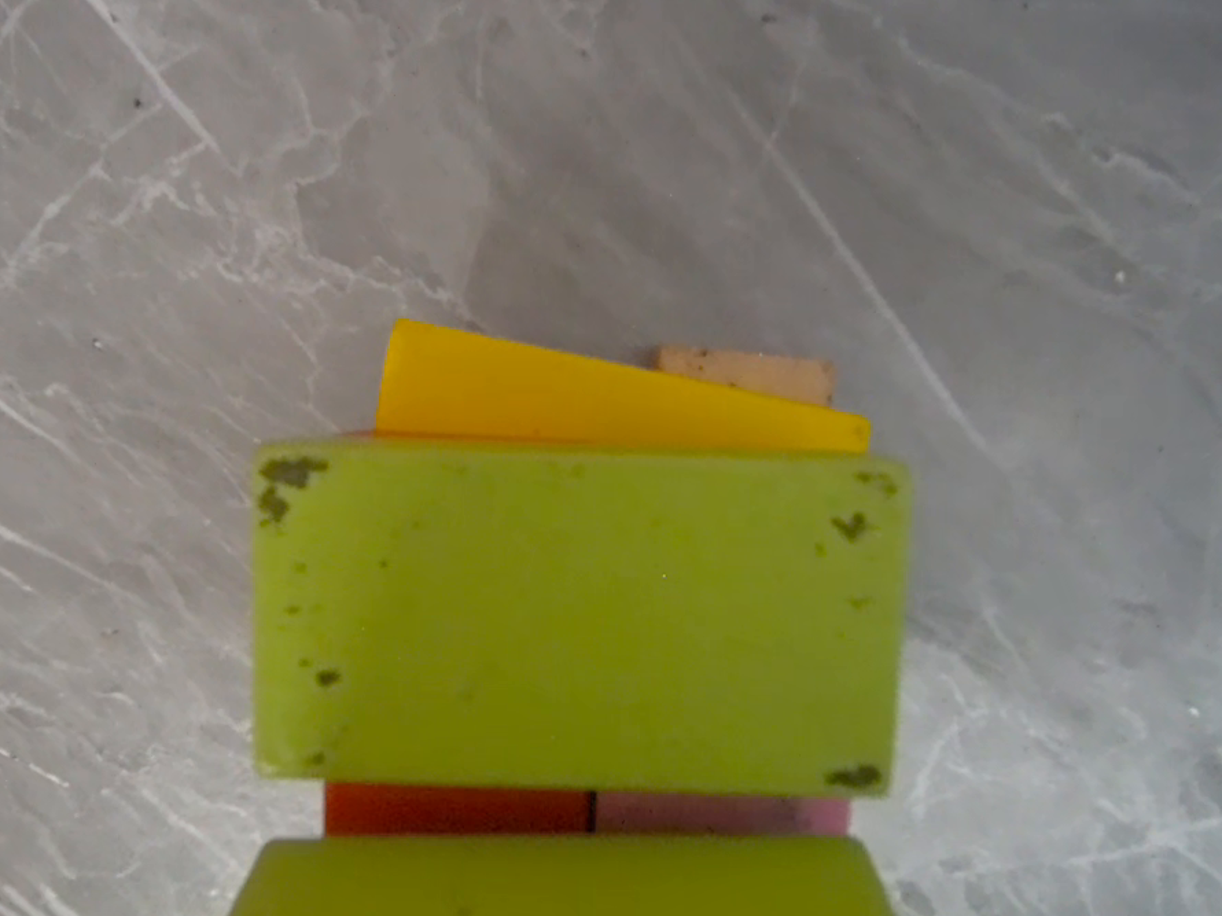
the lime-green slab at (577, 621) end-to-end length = 0.059 m
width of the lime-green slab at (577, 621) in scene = 0.030 m
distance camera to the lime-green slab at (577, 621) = 0.085 m
